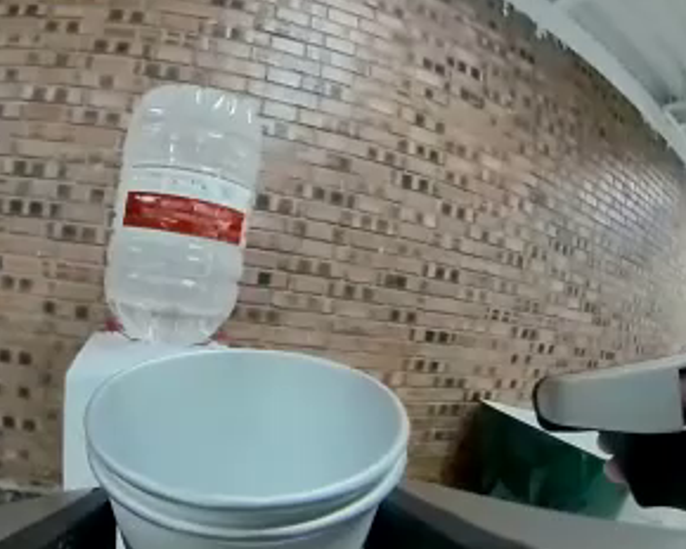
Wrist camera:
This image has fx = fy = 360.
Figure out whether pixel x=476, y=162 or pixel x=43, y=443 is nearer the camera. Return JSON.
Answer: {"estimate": "pixel x=43, y=443"}
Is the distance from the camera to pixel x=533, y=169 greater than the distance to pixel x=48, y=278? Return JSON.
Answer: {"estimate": true}
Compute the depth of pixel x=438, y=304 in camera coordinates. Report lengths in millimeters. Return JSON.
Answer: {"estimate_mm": 1392}
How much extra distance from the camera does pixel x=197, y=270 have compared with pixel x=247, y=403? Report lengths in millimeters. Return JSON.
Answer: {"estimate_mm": 399}
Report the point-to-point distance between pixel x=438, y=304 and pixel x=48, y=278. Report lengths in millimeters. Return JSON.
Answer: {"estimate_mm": 1338}
